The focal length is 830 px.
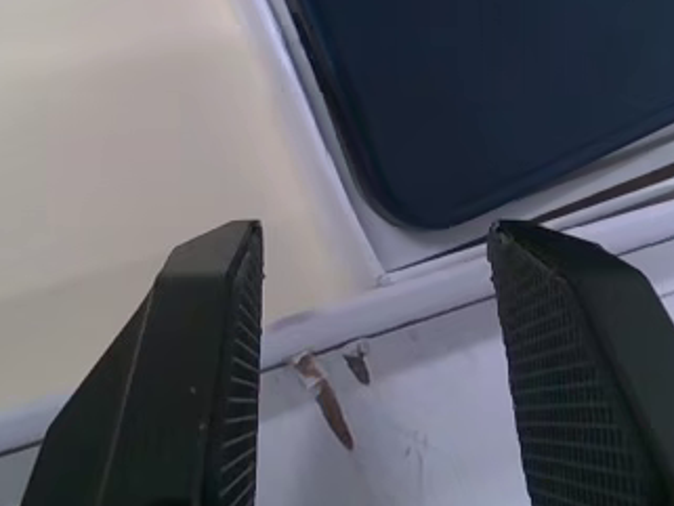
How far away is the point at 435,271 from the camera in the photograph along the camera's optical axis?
0.130m

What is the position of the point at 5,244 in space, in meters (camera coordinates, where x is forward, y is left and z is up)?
(0.136, 0.055, 0.001)

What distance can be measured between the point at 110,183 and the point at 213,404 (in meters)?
0.084

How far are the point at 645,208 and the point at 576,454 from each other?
0.231ft

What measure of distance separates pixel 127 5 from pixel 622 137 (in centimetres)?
9.1

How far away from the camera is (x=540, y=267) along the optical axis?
0.277ft

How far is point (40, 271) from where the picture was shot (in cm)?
13.6

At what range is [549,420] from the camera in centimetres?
8.3

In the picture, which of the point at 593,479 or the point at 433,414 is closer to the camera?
the point at 593,479

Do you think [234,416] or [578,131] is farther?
[578,131]

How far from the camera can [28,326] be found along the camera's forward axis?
0.133 metres

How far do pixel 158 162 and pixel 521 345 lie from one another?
0.077 metres

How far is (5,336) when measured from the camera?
0.432 ft

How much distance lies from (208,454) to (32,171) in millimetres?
93

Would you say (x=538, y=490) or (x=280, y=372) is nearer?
(x=538, y=490)

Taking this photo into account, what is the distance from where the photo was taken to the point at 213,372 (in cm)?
6.8

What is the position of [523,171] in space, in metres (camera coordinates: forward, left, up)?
(0.130, -0.029, 0.013)

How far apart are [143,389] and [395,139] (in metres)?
0.069

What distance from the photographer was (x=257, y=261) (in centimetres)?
9.9

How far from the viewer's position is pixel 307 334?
127 mm

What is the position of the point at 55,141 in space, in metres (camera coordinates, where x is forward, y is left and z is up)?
(0.142, 0.049, 0.019)
